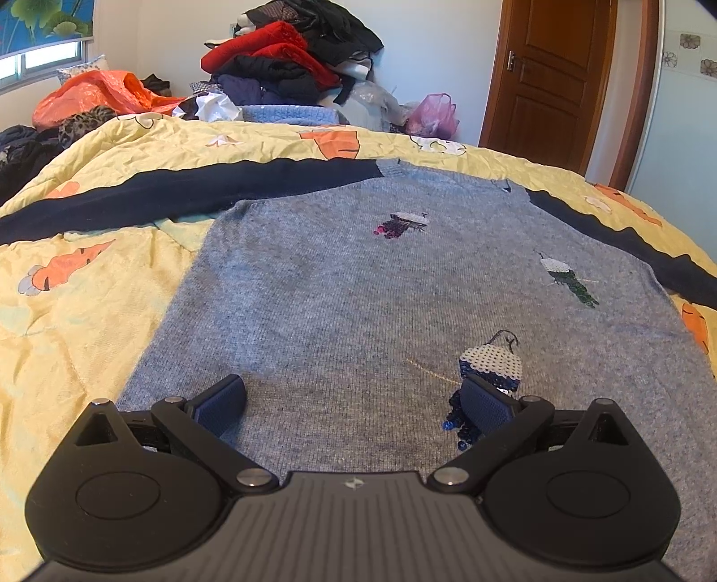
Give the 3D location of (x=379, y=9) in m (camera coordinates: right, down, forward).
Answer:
(0.161, -1.844, 1.548)

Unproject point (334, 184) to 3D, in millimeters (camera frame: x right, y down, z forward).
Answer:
(-21, -118, 337)

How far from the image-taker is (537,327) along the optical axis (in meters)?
0.189

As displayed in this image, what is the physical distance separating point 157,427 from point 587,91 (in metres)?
2.755

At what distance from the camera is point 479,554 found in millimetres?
38

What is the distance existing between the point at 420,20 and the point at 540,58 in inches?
33.00

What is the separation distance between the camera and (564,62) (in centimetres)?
153.0

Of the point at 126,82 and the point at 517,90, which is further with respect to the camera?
the point at 517,90

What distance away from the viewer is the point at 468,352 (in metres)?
0.170

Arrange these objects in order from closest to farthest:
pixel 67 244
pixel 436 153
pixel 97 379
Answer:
1. pixel 97 379
2. pixel 67 244
3. pixel 436 153

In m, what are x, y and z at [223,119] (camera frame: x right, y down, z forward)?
(-0.295, -0.404, 0.643)

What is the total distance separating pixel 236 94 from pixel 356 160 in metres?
1.211

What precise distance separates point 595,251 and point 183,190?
0.428m

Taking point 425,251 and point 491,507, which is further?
point 425,251

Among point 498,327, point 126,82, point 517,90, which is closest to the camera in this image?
point 498,327

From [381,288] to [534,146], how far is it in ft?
7.935

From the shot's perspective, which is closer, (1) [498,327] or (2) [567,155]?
(1) [498,327]

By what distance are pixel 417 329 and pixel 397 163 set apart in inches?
11.79

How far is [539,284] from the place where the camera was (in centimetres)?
23.0

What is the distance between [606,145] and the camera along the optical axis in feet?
5.732

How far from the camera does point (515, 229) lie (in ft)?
0.987

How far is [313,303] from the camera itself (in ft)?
0.610

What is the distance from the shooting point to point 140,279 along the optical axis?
198 millimetres
